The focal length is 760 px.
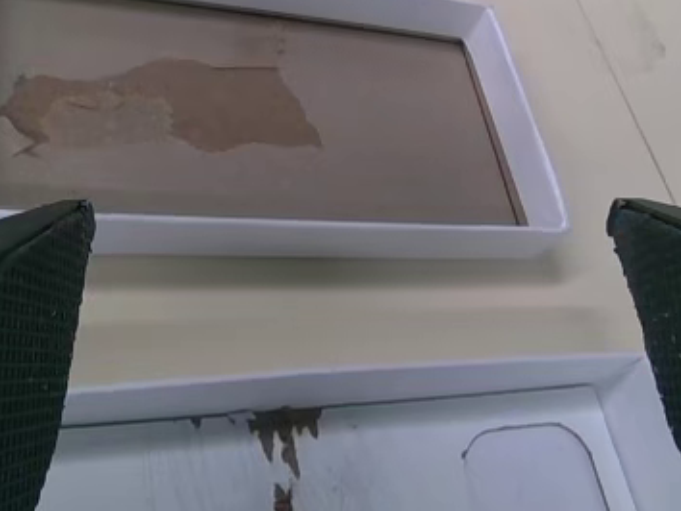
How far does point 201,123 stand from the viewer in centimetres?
23.8

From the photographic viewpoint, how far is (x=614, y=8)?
0.360m

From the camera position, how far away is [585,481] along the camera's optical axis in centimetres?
23.4

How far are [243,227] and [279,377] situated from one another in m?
0.042

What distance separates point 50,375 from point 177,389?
0.324 ft

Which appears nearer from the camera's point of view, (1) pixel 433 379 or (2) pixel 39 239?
(2) pixel 39 239

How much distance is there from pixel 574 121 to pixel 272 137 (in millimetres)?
134

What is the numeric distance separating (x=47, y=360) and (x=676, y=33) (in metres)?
0.367

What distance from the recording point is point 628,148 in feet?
1.033

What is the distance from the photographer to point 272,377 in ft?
0.627

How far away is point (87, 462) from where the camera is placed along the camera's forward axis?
0.592 feet

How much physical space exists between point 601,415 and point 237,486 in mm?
120

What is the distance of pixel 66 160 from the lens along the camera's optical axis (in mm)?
214

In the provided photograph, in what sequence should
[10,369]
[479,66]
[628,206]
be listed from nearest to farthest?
[10,369], [628,206], [479,66]

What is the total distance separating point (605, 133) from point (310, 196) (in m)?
0.141

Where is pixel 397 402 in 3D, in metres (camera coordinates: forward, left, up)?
(0.220, -0.015, -0.041)

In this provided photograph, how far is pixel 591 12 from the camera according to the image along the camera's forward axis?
35.2 centimetres

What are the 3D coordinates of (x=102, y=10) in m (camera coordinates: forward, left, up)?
(0.242, 0.079, 0.082)

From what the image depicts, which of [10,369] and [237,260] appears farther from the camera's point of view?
[237,260]

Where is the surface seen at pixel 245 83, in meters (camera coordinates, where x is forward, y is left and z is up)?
(0.253, 0.033, 0.059)

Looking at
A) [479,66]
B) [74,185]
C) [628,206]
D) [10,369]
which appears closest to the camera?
[10,369]

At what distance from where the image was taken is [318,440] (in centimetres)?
20.6
